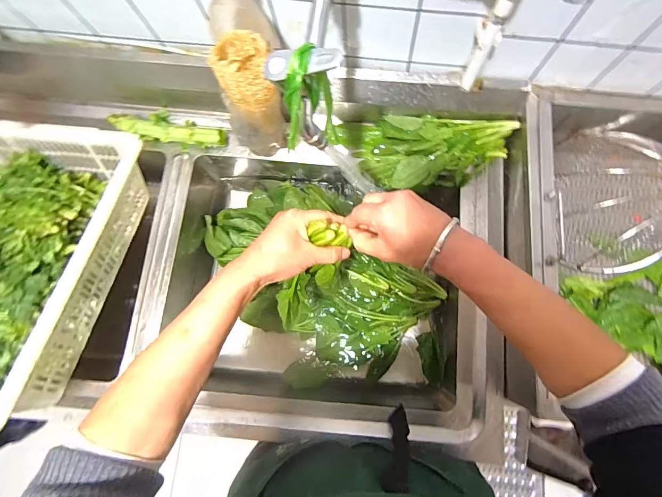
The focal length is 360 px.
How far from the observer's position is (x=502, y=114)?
1.927 feet

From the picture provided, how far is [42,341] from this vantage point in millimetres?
534

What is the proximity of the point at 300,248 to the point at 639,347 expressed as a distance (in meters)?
0.629

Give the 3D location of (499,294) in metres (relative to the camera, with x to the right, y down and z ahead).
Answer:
(0.155, 0.042, 0.320)

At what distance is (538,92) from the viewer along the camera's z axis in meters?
0.558

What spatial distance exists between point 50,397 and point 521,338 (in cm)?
67.9

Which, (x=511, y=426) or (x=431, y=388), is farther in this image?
(x=511, y=426)

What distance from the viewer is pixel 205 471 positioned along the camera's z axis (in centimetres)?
133.4

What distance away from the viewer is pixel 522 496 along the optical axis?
1.155 m

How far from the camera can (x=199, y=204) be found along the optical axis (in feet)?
2.448

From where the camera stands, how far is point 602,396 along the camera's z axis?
11.20 inches

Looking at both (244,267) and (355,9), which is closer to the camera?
(244,267)

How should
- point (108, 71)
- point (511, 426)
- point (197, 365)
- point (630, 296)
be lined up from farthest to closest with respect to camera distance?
point (511, 426)
point (108, 71)
point (630, 296)
point (197, 365)

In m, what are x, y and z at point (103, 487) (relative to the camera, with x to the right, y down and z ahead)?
(-0.172, 0.182, 0.303)

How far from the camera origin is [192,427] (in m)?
0.587

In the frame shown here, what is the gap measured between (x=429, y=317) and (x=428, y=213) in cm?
42.3

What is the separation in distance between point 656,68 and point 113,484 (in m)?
0.916

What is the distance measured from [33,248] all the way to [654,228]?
3.276ft

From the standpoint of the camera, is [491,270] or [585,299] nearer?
[491,270]

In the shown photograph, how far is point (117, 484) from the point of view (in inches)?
12.15

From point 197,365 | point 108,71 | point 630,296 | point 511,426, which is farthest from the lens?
point 511,426

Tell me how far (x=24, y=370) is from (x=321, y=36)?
562mm

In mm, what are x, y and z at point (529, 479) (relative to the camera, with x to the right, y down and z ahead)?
(649, 745, 1155)
